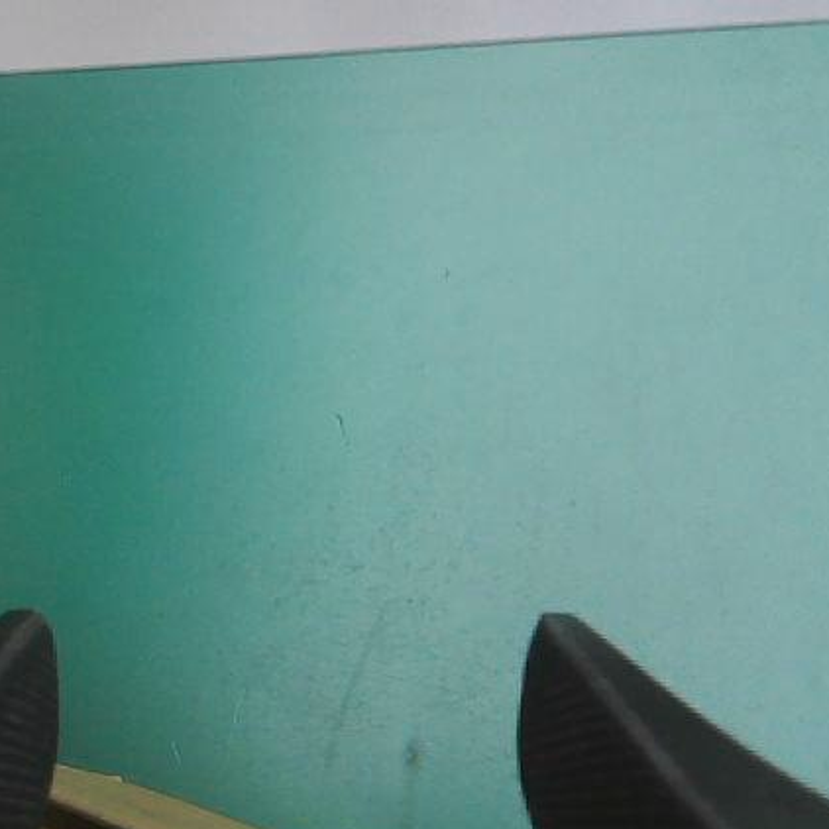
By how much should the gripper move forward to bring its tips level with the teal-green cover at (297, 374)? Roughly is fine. 13 inches
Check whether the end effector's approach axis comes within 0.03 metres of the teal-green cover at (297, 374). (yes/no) no
